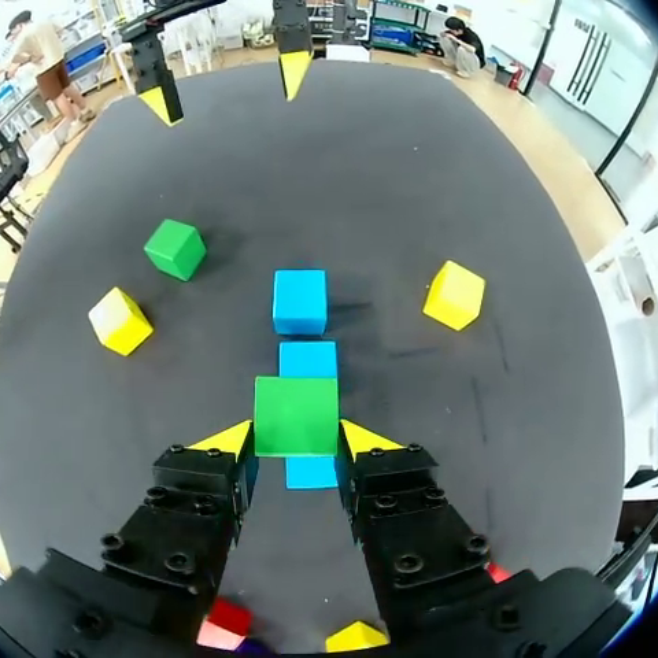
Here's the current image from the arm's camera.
If the green cube at x=295, y=407 were put where the yellow cube at x=122, y=328 is and the yellow cube at x=122, y=328 where the green cube at x=295, y=407 is, would the yellow cube at x=122, y=328 be moving toward the camera? Answer: Yes.
Which border of the frame, right or left, lies nearest the yellow cube at x=122, y=328? Answer: Left.
For an arm entering from the left edge of the camera's view, which of the yellow cube at x=122, y=328 or the blue cube at x=299, y=288 is first in line? Answer: The yellow cube.
Starting at the camera, which would the arm touch after the shorter straight move, the green cube at x=295, y=407 or the yellow cube at x=122, y=328? Answer: The green cube.
